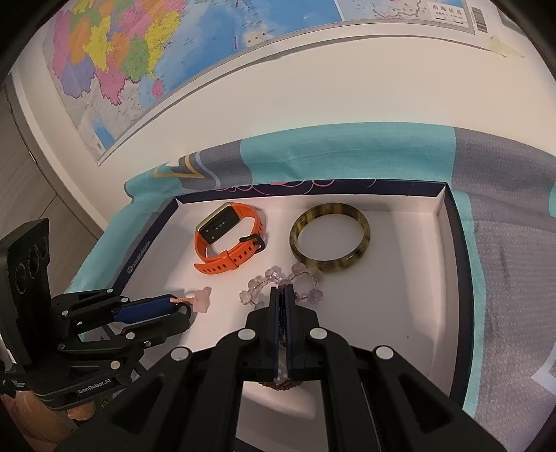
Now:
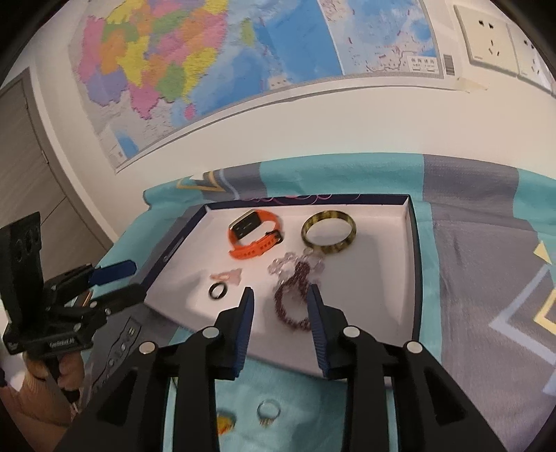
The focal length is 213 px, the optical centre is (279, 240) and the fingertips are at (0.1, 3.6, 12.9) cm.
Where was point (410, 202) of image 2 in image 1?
[449, 194]
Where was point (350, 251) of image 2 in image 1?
[362, 266]
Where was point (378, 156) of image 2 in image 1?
[396, 128]
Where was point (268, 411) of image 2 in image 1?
out of view
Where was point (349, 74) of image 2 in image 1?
[350, 19]
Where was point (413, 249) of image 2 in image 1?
[455, 264]
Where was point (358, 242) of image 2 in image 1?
[373, 253]
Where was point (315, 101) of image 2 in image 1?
[306, 55]
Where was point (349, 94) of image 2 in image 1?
[352, 45]
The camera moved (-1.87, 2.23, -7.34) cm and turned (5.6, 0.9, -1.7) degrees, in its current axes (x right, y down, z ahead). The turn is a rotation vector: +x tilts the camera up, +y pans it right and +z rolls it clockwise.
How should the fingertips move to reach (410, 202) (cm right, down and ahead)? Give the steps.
Same point in image 1: (449, 194)
Lens distortion: too large to triangulate
Depth ≈ 18.6 cm
Right of the camera ≈ 13.4 cm
Down from the camera ≈ -3.8 cm
Offset = (right, down, depth) − fingertips = (13.4, -3.8, 18.6) − (0.1, 3.6, 12.9) = (13.3, -7.4, 5.7) cm
Between the fingers? no
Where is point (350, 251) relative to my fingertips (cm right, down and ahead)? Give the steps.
Same point in image 1: (362, 266)
Lens distortion: small
Corrected for the turn = (362, 266) rotated by (-5.6, -0.9, 1.7) degrees = (358, 290)
Disparity in y = 290 − 251 = 39 px
Pixels from centre = 290 − 240 = 50 px
Depth = (focal length × move down − pixels from centre × move ahead) / disparity = (213 × 2.23 − 50 × (-7.34)) / 39 = (474.99 − (-367)) / 39 = 841.99 / 39 = 21.6 cm
Right of the camera ≈ 7.5 cm
Down from the camera ≈ 1.2 cm
Offset = (right, down, depth) − fingertips = (7.5, 1.2, 21.6) − (0.1, 3.6, 12.9) = (7.4, -2.4, 8.7) cm
Between the fingers? no
